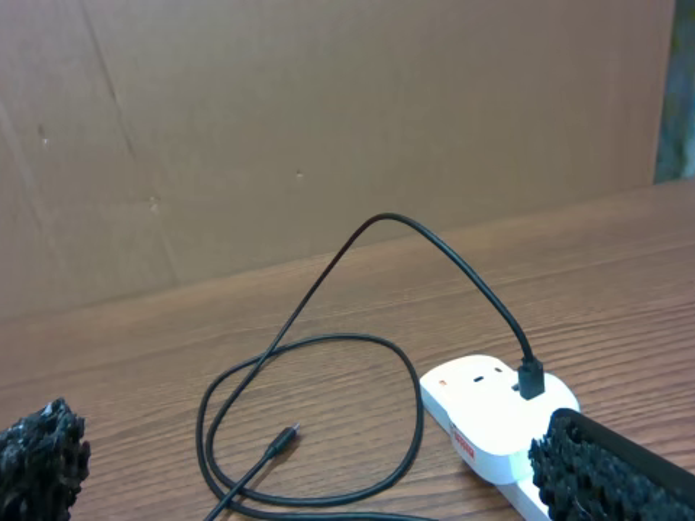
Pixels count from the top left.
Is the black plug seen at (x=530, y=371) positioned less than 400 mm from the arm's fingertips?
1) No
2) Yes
2
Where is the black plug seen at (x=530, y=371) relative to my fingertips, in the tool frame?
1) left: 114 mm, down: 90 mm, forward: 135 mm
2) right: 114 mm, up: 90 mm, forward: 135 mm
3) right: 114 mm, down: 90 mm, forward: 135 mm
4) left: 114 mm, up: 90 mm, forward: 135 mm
3
